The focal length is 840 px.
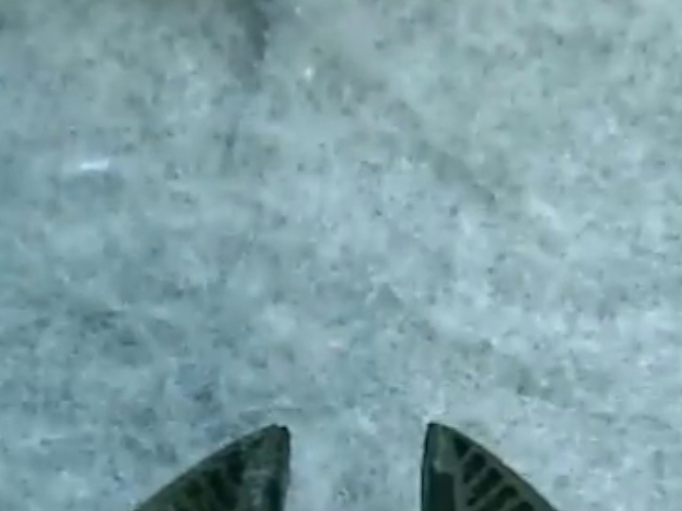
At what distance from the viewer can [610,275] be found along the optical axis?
0.455ft

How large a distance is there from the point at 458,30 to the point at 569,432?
69 millimetres

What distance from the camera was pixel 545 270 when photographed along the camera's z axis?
0.453 ft

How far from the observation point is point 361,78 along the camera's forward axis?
5.54 inches

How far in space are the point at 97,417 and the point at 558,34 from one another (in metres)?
0.099

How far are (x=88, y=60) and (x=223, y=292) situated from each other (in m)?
0.044

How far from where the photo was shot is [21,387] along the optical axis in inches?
5.12

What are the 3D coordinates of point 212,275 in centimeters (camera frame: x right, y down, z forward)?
(-2.0, 0.3, 13.4)

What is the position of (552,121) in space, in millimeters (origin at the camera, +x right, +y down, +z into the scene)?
(36, -23, 142)

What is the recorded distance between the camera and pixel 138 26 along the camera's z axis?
14.1 centimetres

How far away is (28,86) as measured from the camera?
0.453ft

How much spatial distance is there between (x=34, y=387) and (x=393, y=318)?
57 millimetres

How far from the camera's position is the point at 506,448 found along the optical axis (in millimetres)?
134

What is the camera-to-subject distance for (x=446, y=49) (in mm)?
142

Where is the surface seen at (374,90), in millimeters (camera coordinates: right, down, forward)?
(6, -27, 141)

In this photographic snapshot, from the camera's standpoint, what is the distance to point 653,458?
13.5 cm

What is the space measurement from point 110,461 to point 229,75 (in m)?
0.065

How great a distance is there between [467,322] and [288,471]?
0.122ft
